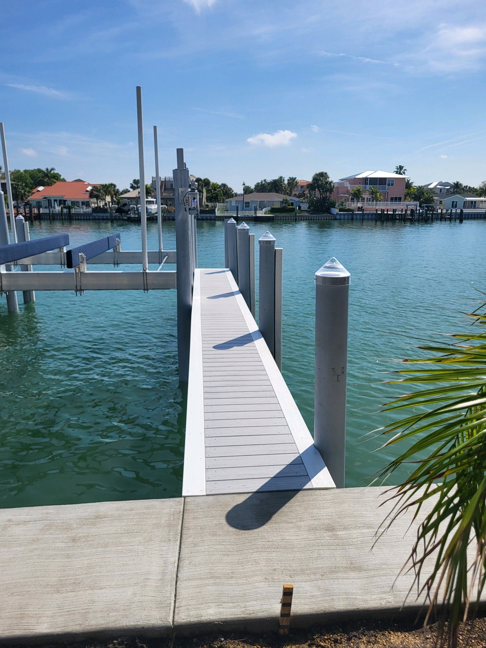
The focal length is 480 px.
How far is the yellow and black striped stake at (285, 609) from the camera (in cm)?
215.0
